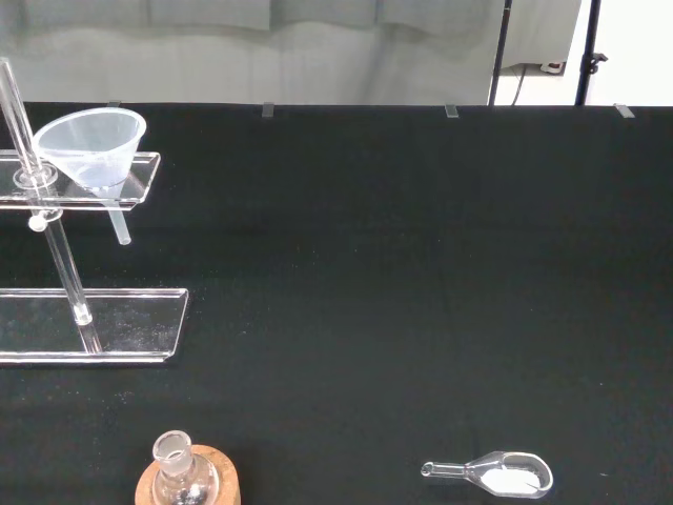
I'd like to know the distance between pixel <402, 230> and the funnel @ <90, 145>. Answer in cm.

38.8 cm

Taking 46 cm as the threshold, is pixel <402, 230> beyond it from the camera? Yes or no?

yes

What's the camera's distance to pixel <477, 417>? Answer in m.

0.593 m

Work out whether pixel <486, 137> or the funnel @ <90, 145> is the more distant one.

pixel <486, 137>

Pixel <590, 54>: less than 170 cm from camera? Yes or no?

yes

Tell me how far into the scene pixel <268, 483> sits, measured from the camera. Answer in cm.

54.1 cm

